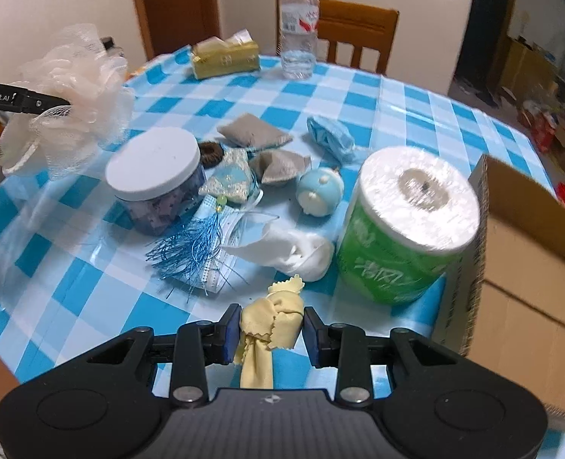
distance the point at (343,128) and the blue plush ball seen at (320,190)
(Unit: mm) -> 136 millimeters
Is the gold tissue pack seen at (225,59) less than 300 millimeters from the camera? Yes or no? -> no
I want to know how far the white-lidded jar seen at (155,180) is from the camera. (Unit: mm) -> 223 millimeters
